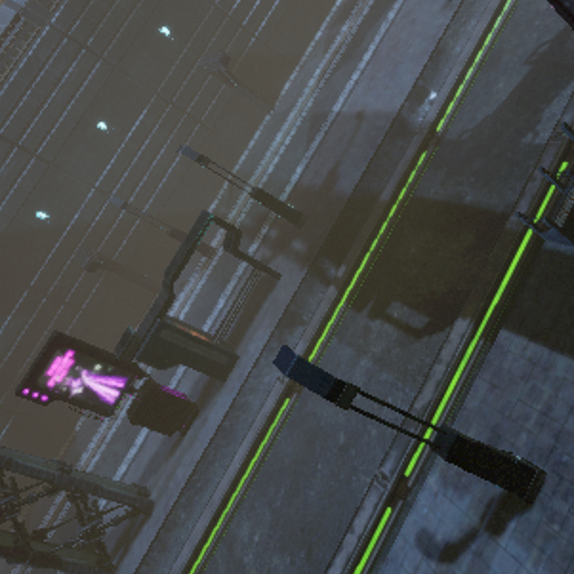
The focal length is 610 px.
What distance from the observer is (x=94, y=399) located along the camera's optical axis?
2350 centimetres

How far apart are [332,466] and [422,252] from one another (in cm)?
693

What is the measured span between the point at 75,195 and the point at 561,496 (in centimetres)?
2870

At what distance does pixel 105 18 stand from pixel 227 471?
23.4m

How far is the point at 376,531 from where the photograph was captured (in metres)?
15.9

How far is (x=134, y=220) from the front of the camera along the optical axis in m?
34.6

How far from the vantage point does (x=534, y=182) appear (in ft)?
50.7

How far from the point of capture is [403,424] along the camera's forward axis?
52.2 ft

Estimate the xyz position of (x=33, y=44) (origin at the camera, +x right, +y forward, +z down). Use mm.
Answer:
(-12563, 30982, -12305)

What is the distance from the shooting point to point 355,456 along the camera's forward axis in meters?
18.1

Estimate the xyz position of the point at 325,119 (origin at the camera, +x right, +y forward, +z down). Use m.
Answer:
(1.89, 28.28, -8.08)

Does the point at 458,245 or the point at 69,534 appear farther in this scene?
the point at 69,534

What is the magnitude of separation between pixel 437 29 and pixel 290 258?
1106cm

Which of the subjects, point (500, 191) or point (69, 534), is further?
point (69, 534)

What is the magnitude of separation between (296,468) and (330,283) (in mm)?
6052

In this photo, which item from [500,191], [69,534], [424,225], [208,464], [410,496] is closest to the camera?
[410,496]

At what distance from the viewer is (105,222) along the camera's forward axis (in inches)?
1343

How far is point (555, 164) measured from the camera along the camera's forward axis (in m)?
15.1

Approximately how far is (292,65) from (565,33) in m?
20.6

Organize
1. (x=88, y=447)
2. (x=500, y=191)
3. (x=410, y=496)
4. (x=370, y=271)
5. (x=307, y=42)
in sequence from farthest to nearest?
(x=307, y=42) → (x=88, y=447) → (x=370, y=271) → (x=500, y=191) → (x=410, y=496)

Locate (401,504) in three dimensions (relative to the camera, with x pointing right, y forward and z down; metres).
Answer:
(2.91, 15.65, 5.17)

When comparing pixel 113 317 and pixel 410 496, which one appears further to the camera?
pixel 113 317

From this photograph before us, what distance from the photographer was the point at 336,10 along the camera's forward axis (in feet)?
114
